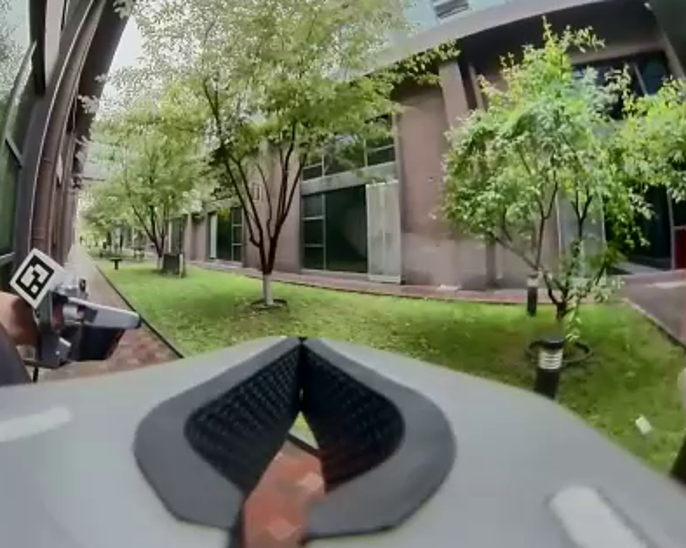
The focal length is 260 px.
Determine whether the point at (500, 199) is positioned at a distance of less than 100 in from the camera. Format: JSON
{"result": true}
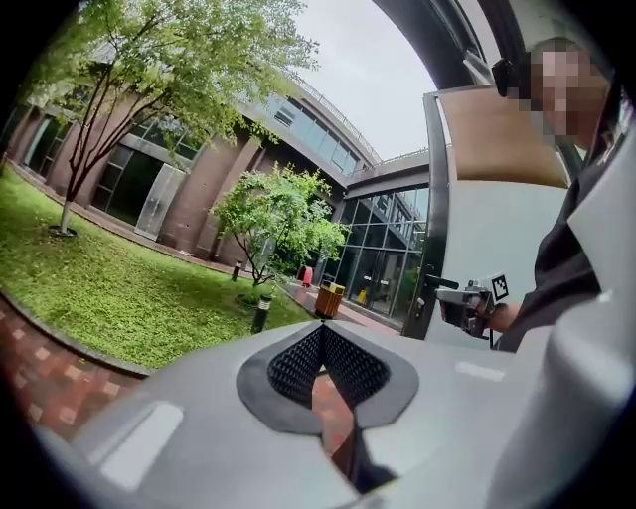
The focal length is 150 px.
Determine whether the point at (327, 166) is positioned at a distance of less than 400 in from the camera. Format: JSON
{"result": true}
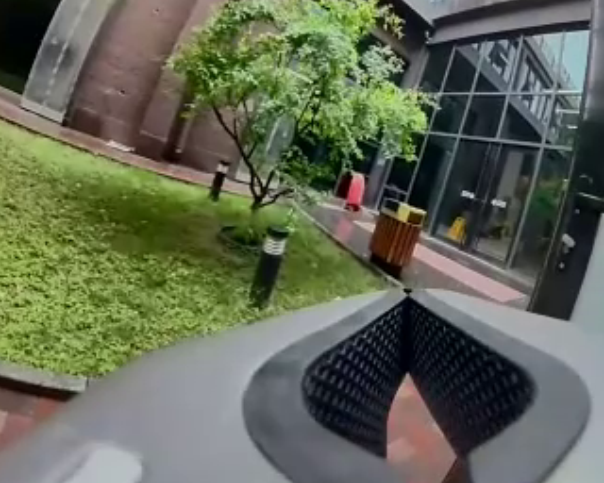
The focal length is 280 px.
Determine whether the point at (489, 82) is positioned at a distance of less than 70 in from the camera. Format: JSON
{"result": false}
